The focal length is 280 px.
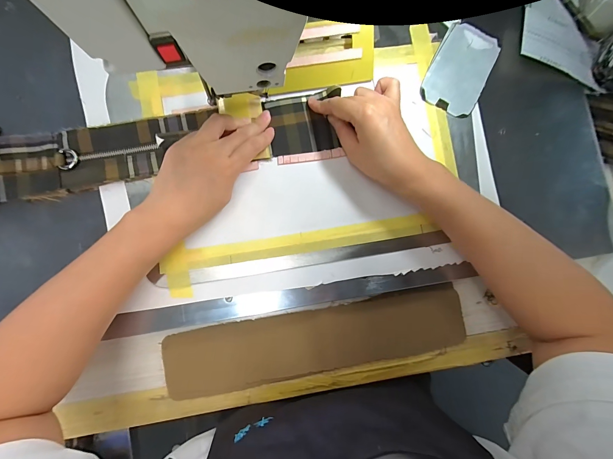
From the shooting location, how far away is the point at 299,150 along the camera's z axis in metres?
0.340

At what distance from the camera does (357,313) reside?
1.148 ft

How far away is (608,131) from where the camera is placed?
36.1 centimetres

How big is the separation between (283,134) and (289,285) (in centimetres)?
18.2

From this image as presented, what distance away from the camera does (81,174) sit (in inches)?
12.74

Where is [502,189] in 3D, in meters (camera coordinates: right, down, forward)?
(0.239, -0.049, 0.343)

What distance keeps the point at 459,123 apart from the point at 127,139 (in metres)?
0.402

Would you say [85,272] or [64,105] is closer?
[85,272]

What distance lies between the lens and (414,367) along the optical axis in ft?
1.146

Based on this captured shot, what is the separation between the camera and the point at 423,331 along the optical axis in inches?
13.95

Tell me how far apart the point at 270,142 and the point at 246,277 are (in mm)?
161

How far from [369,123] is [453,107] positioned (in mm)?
142

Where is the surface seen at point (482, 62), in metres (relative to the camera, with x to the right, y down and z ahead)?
(0.223, -0.211, 0.355)

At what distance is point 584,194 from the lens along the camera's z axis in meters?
0.339

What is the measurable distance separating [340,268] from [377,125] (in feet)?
0.531

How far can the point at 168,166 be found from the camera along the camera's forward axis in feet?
0.930

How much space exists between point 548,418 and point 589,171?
296mm

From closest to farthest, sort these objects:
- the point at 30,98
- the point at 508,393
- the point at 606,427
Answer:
the point at 606,427, the point at 508,393, the point at 30,98

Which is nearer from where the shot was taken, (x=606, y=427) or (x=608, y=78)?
(x=606, y=427)

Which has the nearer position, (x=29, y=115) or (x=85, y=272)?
(x=85, y=272)

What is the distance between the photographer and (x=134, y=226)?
0.887 ft

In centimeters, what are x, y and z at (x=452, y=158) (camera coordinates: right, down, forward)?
(18.0, -8.8, 34.5)

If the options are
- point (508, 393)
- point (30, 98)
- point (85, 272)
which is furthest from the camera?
point (30, 98)
